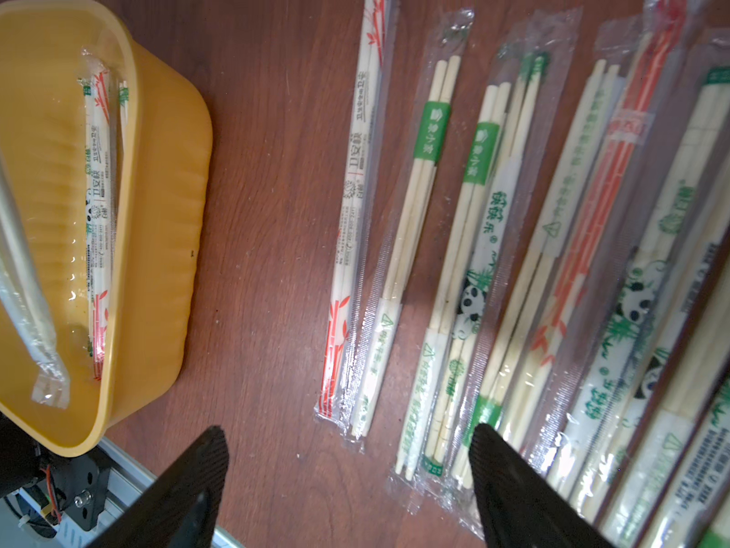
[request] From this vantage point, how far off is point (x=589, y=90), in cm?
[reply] 13.6 centimetres
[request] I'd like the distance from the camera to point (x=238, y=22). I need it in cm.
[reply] 18.6 centimetres
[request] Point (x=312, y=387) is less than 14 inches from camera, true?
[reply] Yes
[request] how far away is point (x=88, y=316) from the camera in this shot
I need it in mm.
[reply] 257 millimetres
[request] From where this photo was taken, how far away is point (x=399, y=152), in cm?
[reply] 16.3 centimetres
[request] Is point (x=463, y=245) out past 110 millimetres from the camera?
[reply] Yes
